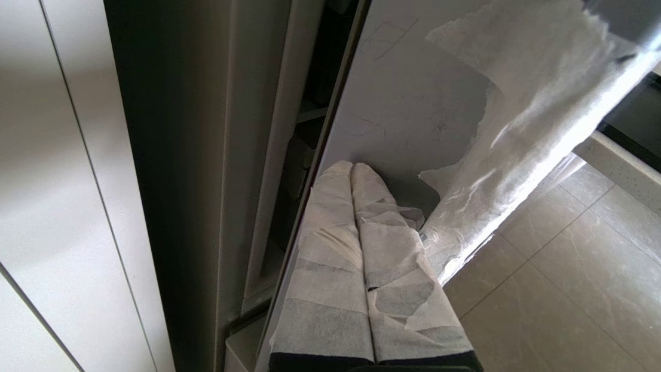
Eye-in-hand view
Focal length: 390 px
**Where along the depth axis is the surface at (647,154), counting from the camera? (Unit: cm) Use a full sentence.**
Looking through the camera, the surface at (647,154) is about 63 cm away.

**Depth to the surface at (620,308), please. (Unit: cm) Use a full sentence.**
The camera sees the surface at (620,308) at a depth of 152 cm.

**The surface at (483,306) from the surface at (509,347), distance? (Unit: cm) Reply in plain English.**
Straight-line distance, the surface at (483,306) to the surface at (509,347): 15 cm.

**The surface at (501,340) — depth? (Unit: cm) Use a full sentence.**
The distance from the camera to the surface at (501,340) is 131 cm.

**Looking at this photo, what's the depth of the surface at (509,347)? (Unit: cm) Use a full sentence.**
In camera coordinates, the surface at (509,347) has a depth of 130 cm.

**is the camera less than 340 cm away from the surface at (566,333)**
yes

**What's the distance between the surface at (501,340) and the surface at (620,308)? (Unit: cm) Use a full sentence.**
The vector from the surface at (501,340) to the surface at (620,308) has a length of 59 cm.

